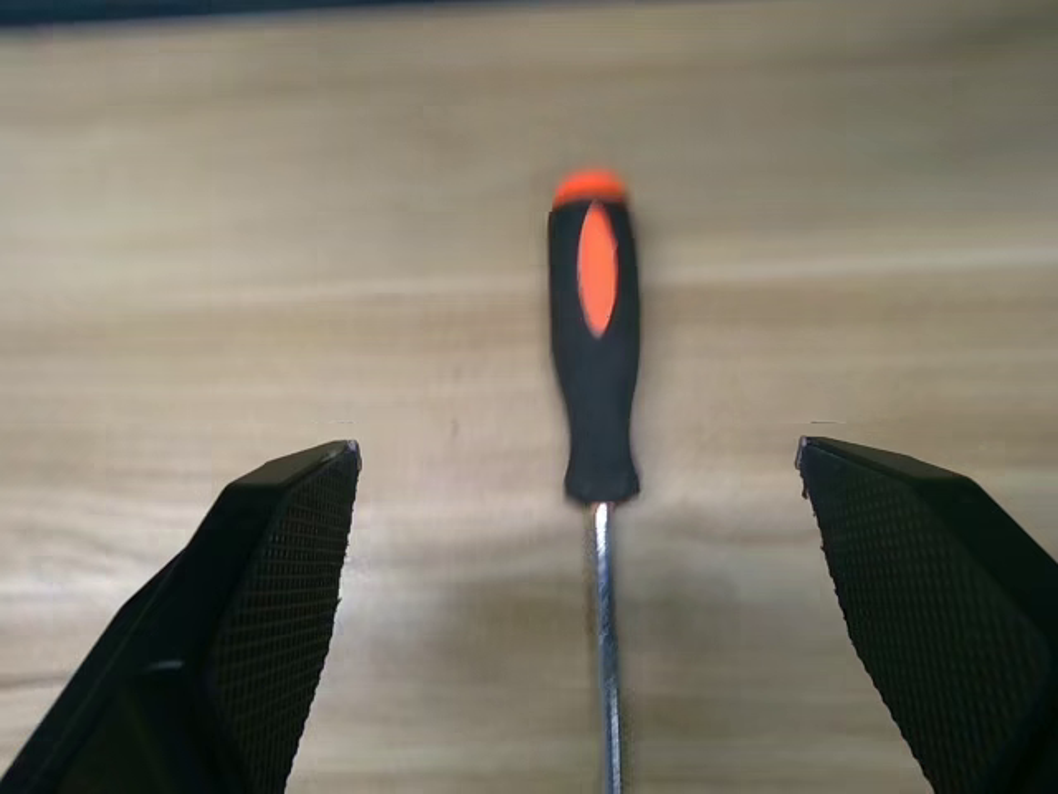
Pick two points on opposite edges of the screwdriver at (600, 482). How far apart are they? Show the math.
Physical size ≈ 1.9 cm
Edge pixels: (565, 483), (639, 481)
Apparent size = √((639 - 565)² + (483 - 481)²) = 74 px
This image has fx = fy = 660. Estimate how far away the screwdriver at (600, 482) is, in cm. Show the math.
Depth = focal length · physical size / apparent size = 660 · 1.9 / 74 = 16.9 cm
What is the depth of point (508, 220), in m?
0.194
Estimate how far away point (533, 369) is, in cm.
18.3
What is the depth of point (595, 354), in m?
0.164
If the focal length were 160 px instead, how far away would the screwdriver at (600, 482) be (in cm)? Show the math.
Depth = focal length · physical size / apparent size = 160 · 1.9 / 74 = 4.1 cm
